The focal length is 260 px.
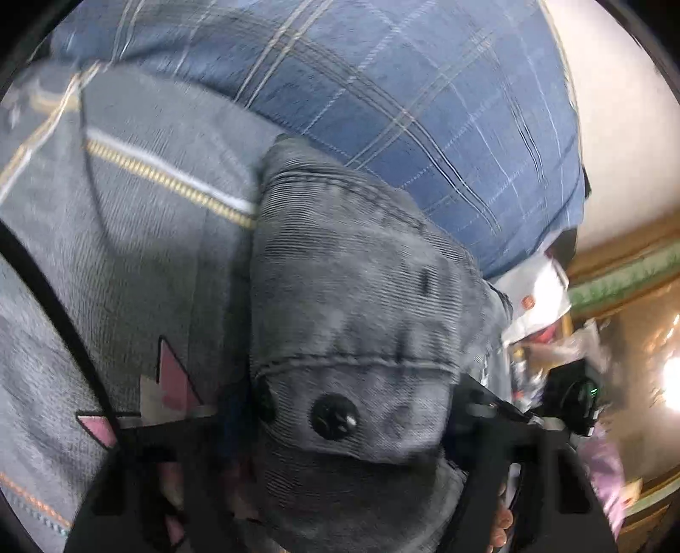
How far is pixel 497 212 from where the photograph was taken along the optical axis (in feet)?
1.451

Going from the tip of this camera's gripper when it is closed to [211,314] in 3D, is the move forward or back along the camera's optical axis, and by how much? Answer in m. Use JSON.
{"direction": "back", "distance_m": 0.033}

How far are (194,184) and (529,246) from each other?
783 mm

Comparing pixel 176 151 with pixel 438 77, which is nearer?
pixel 176 151

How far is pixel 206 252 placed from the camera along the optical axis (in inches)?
4.01

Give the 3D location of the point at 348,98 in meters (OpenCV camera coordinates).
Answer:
(0.009, -0.208, 0.227)

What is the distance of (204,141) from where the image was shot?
0.118 meters

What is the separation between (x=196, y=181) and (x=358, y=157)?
0.237 m

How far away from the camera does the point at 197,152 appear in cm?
11.2

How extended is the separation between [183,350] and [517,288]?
0.739m

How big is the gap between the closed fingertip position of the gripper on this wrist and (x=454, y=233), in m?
0.429

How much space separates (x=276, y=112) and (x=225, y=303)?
22.8 cm

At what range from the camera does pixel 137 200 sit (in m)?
0.082

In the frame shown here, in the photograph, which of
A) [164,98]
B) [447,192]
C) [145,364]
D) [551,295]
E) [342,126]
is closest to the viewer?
[145,364]

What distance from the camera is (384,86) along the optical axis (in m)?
0.223

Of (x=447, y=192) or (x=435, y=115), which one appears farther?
(x=447, y=192)

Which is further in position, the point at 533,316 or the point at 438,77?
the point at 533,316

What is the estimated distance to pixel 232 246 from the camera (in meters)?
0.114

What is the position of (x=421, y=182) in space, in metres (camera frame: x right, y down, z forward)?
(0.121, -0.159, 0.351)

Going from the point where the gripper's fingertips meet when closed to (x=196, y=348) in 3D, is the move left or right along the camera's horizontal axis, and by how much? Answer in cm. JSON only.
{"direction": "left", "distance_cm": 5.5}

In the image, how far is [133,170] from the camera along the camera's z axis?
81 millimetres

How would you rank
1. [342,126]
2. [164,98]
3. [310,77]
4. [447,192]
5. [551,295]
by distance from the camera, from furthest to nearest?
[551,295] → [447,192] → [342,126] → [310,77] → [164,98]

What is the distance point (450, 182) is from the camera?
1.182ft

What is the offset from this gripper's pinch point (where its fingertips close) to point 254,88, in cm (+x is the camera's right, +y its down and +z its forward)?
(-8.5, -23.5, 6.2)

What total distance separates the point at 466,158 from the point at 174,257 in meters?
0.398

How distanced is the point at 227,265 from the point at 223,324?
0.027 meters

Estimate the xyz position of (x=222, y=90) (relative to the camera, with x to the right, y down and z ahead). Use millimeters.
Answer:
(-116, -198, 183)
